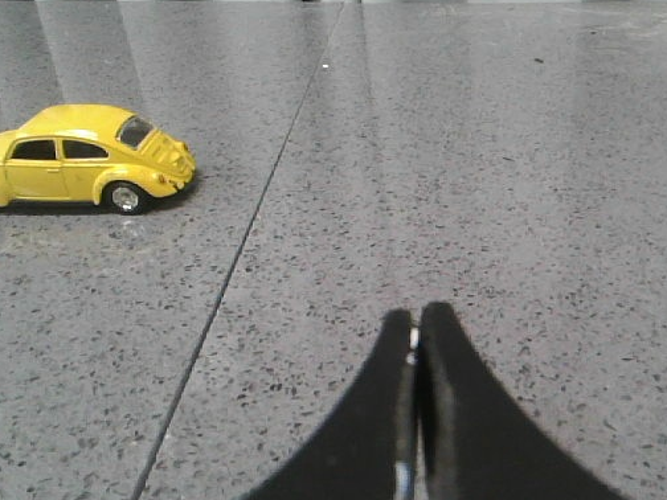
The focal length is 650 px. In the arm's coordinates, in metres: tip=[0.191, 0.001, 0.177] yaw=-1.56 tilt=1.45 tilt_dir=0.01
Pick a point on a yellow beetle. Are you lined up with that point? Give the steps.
Yellow beetle: pixel (95, 154)
Going straight down, the gripper lands: below the picture
Error right in the picture ≈ -0.148 m
Error up in the picture ≈ 0.175 m
Picture right, in the arm's axes = (cos(yaw), sin(yaw)) = (cos(-1.56), sin(-1.56)) = (0.011, -1.000)
Picture up, in the arm's axes = (-sin(yaw), cos(yaw)) = (1.000, 0.011)
Move = error right × picture right + error up × picture up = -0.148 × (0.011, -1.000) + 0.175 × (1.000, 0.011) = (0.173, 0.150) m
Goal = tip + move = (0.191, 0.001) + (0.173, 0.150) = (0.364, 0.151) m
Length of the move = √(0.173² + 0.150²) = 0.229 m
Lined up (within 0.02 m)? 0.229 ≥ 0.02, so no
